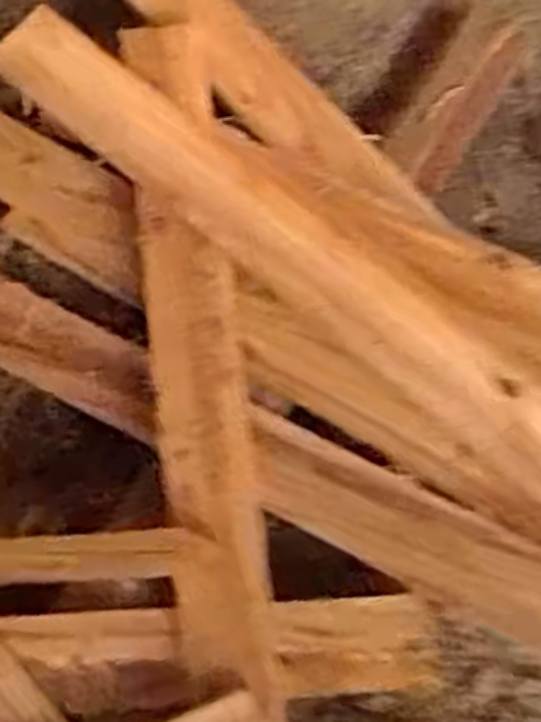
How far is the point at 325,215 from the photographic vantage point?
24.66 inches

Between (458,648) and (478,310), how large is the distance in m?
0.210

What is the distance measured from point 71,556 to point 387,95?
395 millimetres

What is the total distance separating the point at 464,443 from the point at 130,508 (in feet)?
0.708

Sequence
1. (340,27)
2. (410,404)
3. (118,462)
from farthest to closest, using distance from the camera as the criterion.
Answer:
(340,27) > (118,462) > (410,404)

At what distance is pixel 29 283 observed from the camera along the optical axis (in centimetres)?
69.5

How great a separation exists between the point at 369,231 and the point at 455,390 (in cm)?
11.7

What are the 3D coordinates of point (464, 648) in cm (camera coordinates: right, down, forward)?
(12.1, 17.7, 63.4)

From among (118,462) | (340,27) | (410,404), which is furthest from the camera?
(340,27)

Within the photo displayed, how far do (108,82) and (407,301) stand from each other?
0.236m

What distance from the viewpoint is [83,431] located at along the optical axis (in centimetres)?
66.7

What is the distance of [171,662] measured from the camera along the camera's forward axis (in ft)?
1.946

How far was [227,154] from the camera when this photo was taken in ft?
2.057

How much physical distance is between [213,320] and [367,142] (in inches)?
6.52

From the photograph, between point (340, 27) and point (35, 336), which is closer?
point (35, 336)

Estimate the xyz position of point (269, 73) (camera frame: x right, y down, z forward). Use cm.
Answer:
(0.0, -19.6, 66.7)

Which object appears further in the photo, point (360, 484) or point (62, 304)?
point (62, 304)

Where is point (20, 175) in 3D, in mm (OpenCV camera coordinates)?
(-172, -128, 687)

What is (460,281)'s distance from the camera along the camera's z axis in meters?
0.620

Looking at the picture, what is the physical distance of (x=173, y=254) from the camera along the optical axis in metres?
0.618

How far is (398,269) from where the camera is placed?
0.618m

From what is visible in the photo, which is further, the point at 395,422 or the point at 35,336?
the point at 35,336

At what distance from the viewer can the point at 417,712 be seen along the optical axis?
63.3cm
